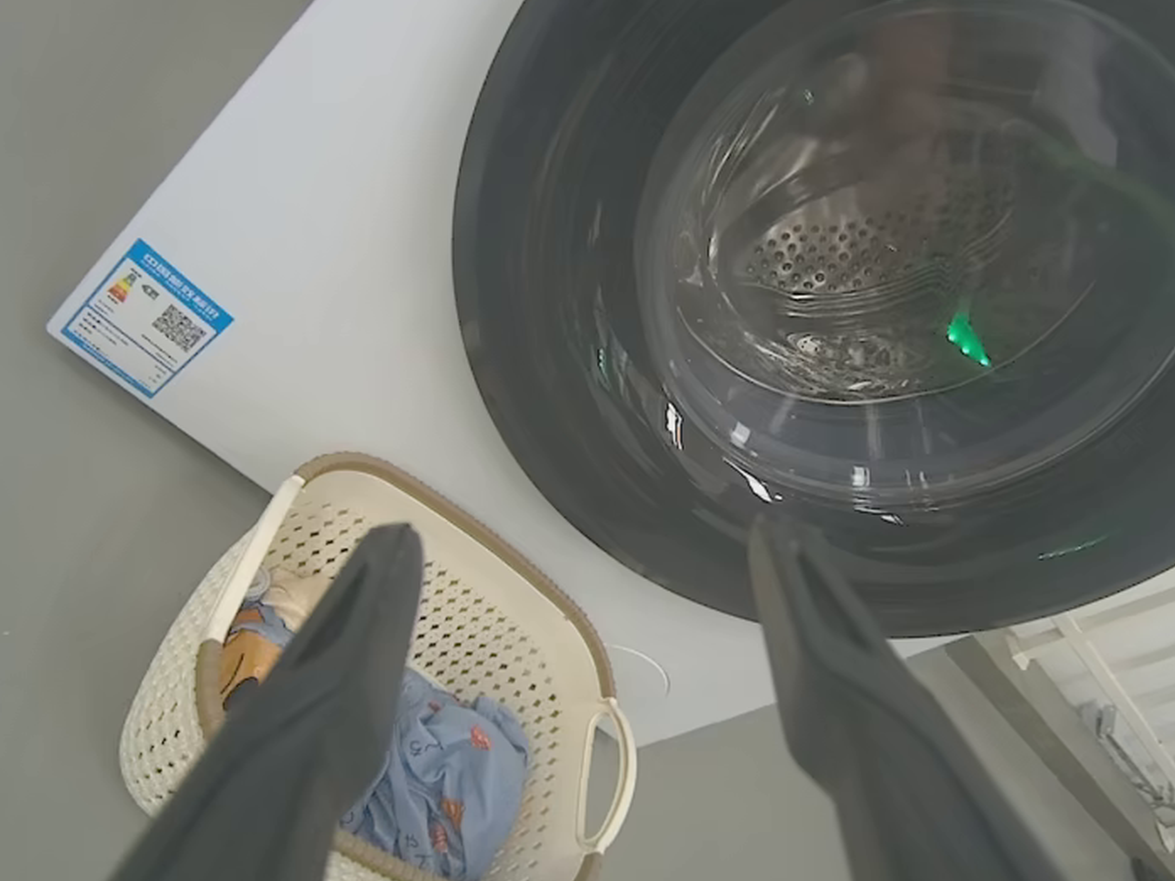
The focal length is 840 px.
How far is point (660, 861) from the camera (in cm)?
75.7
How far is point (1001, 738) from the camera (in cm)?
166.1
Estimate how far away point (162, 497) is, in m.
0.552
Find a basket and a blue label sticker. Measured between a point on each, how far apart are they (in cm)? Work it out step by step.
Basket: pixel (508, 643), depth ≈ 63.0 cm
Blue label sticker: pixel (147, 318), depth ≈ 50.1 cm
Offset in the image plane ≈ 30.9 cm
Depth offset = 63.0 - 50.1 = 12.9 cm
Total distance = √(offset in the image plane² + depth offset²) = √(30.9² + 12.9²) = 33.5 cm
